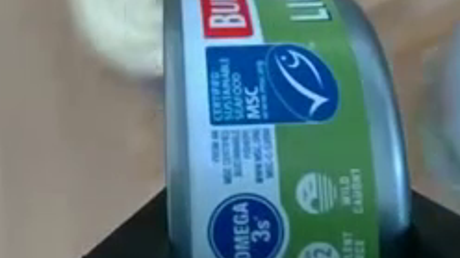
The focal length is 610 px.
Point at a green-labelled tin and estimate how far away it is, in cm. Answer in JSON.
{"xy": [282, 238], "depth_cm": 8.1}
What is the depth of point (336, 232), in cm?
8.2
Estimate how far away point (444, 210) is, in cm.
9.1
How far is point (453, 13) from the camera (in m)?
0.285
